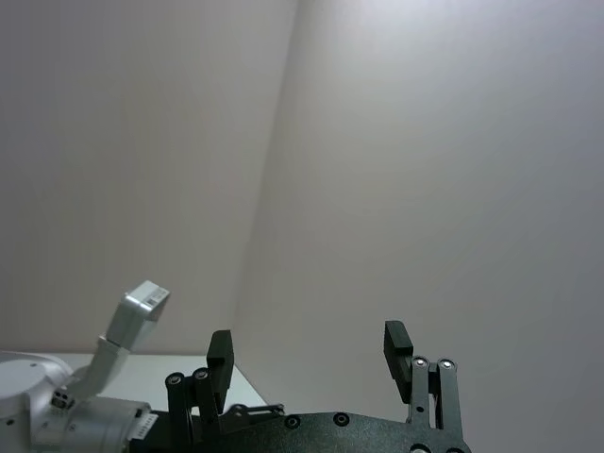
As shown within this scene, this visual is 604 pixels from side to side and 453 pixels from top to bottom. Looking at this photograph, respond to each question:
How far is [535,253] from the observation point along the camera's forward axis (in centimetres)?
35.9

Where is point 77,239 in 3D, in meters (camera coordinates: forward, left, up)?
(0.819, 0.492, -0.027)

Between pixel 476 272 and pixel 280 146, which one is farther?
pixel 280 146

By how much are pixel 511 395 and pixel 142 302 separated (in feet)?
1.145

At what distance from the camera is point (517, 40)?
41.5cm

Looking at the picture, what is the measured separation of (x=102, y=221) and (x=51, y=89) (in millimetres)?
289

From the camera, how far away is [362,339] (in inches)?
21.96

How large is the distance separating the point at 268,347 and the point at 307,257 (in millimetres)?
235

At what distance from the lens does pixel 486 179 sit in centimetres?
42.1

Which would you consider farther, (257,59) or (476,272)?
(257,59)

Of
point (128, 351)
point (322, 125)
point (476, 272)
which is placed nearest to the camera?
point (128, 351)

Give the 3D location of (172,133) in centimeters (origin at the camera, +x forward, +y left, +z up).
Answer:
(88.5, 30.5, 22.3)

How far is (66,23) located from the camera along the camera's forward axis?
0.745 metres

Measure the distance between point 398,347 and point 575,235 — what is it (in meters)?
0.283

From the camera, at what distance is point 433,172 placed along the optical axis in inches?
19.40

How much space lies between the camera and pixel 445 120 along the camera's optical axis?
0.489 m

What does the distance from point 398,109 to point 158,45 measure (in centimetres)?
58.8

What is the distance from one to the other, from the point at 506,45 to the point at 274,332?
65.7 centimetres

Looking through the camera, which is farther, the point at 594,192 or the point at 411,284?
the point at 411,284

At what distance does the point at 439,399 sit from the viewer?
0.127m

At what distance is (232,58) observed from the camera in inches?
36.66

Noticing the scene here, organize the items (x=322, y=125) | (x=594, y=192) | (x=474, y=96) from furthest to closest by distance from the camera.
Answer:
(x=322, y=125) > (x=474, y=96) > (x=594, y=192)

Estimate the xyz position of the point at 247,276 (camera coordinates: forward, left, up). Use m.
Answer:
(0.996, 0.139, -0.134)
